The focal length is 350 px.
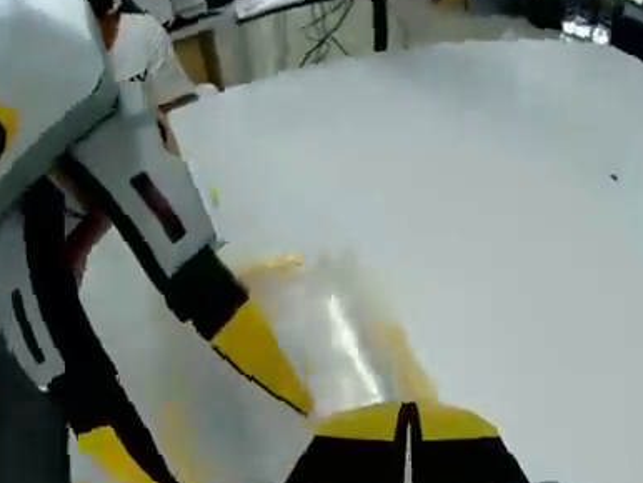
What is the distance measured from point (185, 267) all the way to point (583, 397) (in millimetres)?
226

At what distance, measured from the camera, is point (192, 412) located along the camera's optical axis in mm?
217

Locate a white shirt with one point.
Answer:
(150, 59)

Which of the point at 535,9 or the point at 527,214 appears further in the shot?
the point at 535,9

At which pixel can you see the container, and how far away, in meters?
(350, 335), 0.231 meters

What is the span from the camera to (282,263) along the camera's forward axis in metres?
0.286

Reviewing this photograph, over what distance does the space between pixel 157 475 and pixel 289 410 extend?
108 mm

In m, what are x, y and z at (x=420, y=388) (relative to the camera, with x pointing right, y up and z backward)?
(0.057, -0.090, -0.195)

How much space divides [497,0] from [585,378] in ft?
17.198

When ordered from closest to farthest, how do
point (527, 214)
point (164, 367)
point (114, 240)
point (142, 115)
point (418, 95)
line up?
point (142, 115) < point (164, 367) < point (527, 214) < point (114, 240) < point (418, 95)

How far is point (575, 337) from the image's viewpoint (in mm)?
186

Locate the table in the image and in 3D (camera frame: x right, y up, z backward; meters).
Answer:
(602,258), at (0.225, -0.014, -0.220)

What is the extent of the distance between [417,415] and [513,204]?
253 millimetres

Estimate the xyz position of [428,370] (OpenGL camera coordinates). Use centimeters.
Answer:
(6.4, -8.1, -20.2)

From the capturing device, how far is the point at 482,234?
26.6 centimetres

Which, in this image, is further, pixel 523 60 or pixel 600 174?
pixel 523 60

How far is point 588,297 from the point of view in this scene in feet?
0.663

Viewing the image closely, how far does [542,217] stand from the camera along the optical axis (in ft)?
0.867

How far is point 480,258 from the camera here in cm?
25.0

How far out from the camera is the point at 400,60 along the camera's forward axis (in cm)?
57.5
